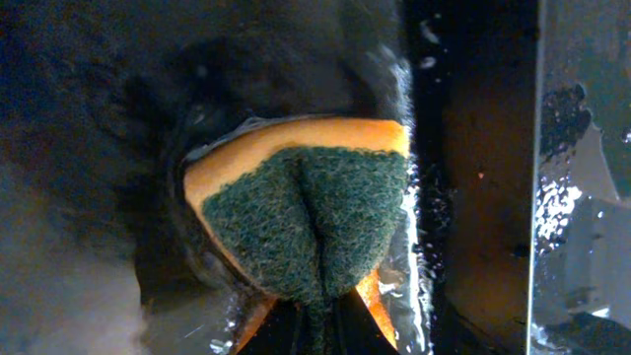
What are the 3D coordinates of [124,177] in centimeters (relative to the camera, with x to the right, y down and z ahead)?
(-5.2, 0.0, 8.5)

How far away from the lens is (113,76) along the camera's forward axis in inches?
3.11

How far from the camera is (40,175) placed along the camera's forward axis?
0.08 meters

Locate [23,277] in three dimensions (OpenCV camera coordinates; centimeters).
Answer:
(-7.6, 2.6, 8.2)

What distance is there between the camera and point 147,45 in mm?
80

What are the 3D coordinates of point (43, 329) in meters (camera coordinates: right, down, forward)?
(-0.075, 0.041, 0.086)

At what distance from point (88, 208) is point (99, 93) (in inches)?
1.19

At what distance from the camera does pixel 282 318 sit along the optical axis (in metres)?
0.07

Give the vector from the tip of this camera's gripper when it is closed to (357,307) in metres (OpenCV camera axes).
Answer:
(0.010, -0.005, -0.024)

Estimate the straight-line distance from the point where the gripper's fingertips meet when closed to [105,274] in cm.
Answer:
5.9

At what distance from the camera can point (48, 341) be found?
8.7cm

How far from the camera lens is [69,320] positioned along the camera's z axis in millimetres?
88

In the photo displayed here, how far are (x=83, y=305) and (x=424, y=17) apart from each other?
0.427ft

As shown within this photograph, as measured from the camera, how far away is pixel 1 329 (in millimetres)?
83

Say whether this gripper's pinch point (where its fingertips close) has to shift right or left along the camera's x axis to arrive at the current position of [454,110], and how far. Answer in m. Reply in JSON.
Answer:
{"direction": "right", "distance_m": 0.047}

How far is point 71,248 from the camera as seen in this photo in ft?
0.28

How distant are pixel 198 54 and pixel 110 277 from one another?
0.218 ft

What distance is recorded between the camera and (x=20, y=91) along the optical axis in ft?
0.24

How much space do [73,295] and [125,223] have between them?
0.079 ft

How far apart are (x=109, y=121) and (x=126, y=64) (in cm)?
1.5
